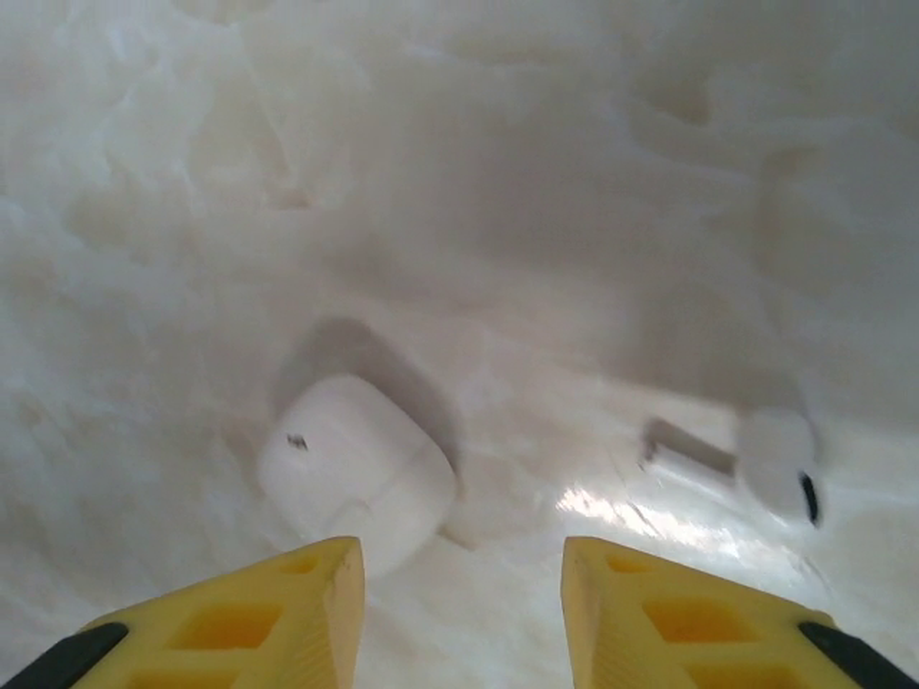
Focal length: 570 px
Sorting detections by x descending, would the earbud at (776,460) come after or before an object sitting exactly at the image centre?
before

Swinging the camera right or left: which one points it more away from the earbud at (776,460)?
left

